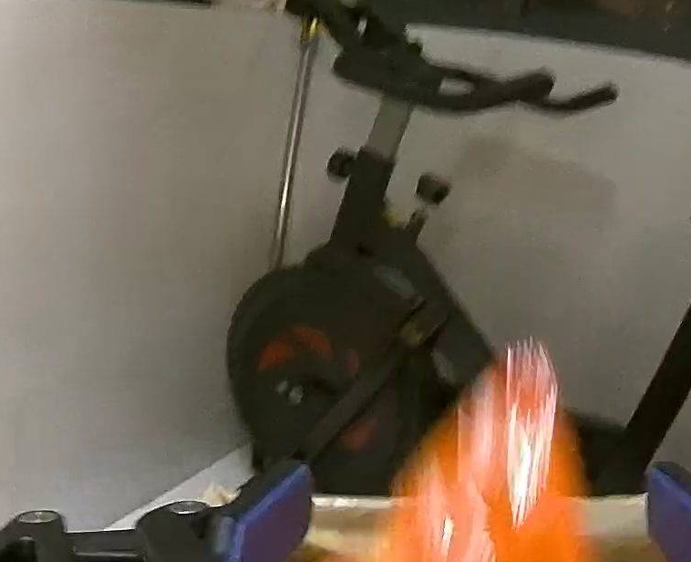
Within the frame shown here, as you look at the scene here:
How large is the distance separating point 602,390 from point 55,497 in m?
1.060

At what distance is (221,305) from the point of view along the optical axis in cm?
138.2

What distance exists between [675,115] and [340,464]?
888 mm

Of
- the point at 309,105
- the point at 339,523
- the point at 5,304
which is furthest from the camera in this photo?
the point at 309,105

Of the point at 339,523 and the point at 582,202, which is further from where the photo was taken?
the point at 582,202

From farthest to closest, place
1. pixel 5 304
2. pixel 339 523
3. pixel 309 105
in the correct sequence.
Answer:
pixel 309 105
pixel 5 304
pixel 339 523

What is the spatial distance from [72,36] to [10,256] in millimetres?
361

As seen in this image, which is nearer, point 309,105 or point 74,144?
point 74,144

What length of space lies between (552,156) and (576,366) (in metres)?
0.412

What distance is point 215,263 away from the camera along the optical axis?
134.8cm

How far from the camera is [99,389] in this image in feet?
3.861

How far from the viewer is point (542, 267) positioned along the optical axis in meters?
1.273

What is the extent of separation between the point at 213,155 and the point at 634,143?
795 millimetres

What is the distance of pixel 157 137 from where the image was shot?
3.893ft

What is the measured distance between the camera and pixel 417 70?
3.115ft

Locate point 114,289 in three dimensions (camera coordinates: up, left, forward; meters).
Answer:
(-0.012, 0.417, 1.171)

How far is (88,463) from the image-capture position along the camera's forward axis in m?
1.179

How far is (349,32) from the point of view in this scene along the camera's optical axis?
1.030m

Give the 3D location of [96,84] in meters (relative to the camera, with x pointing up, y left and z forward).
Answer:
(0.325, 0.431, 1.063)

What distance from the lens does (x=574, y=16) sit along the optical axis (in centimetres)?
129.0

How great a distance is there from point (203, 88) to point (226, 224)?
0.275m

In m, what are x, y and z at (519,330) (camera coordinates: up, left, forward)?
(-0.099, -0.346, 1.326)
